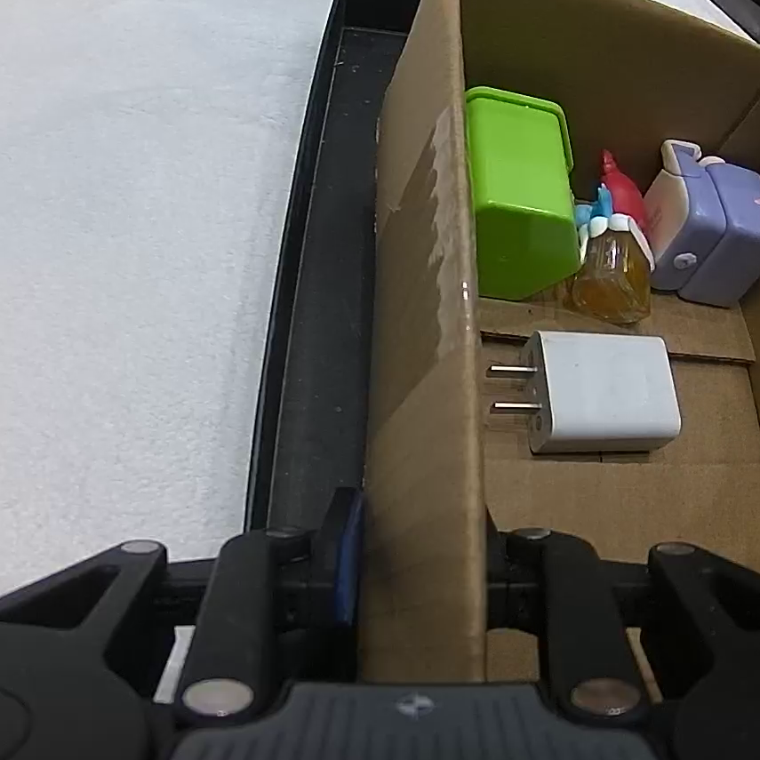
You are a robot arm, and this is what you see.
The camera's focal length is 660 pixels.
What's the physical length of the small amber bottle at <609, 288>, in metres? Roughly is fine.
0.04 metres end to end.

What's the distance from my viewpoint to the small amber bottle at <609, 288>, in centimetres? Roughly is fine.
Depth: 22 centimetres.

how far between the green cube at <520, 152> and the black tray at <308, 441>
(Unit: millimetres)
It comes to 110 millimetres.

